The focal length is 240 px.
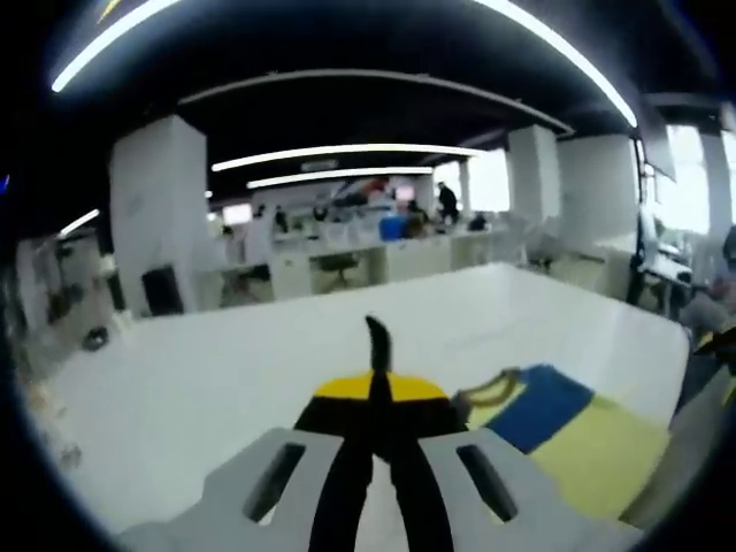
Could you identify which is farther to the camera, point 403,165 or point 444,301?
point 403,165

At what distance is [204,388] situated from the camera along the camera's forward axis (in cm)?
44.0

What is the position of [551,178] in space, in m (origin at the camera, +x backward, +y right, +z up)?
(-3.457, 3.199, 1.672)

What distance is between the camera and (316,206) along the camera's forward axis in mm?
5743

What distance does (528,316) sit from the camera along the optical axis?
677 millimetres

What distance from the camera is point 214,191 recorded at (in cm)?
494.5

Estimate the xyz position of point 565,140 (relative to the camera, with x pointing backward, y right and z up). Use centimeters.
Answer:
(-338.4, 383.8, 263.5)

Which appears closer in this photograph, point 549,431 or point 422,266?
point 549,431

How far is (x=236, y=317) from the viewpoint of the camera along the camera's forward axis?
0.87m

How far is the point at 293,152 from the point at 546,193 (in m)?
4.87

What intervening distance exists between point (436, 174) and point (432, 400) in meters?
6.08

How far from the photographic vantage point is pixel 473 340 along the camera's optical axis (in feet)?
1.99

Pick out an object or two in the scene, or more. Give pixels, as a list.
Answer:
- shirt [575, 443]

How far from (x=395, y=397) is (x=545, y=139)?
5092 millimetres

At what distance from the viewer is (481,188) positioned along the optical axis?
5.17 m

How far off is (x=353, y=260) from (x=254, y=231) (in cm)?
153.4

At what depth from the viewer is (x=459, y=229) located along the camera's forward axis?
10.042ft

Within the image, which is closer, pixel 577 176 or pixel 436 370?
pixel 436 370
